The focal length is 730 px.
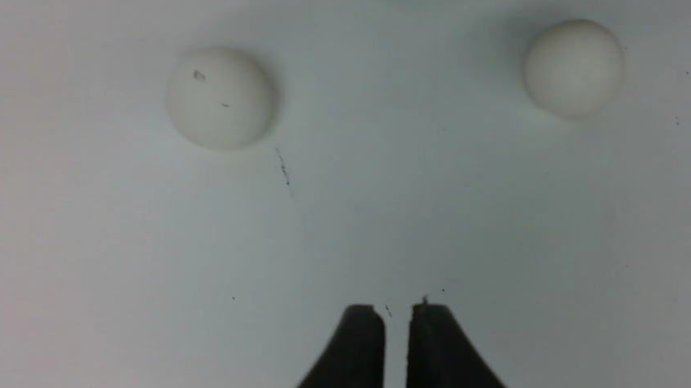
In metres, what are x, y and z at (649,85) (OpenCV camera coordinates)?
(0.139, -0.050, 0.328)

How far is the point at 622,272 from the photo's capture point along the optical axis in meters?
0.30

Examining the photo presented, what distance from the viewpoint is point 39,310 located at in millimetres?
281

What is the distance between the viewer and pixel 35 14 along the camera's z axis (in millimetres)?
314

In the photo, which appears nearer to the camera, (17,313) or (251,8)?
(17,313)

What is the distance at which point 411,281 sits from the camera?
0.29 m

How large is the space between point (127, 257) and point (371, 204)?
0.10 m

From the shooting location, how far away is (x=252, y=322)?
0.935 feet

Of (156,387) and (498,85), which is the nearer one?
(156,387)

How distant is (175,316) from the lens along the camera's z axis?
0.930 ft

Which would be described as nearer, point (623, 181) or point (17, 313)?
point (17, 313)

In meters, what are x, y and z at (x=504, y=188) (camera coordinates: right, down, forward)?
(0.068, -0.002, 0.308)

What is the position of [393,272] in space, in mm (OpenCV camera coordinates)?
(19, 32, 295)

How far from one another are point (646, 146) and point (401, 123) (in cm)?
11.0

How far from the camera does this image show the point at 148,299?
0.28m

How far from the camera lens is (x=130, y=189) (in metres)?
0.30

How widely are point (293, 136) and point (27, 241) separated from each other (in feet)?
0.36

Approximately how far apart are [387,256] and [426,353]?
0.657ft

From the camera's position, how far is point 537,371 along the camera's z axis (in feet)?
0.95

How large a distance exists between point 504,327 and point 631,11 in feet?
0.54

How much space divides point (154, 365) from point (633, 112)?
22.8 cm
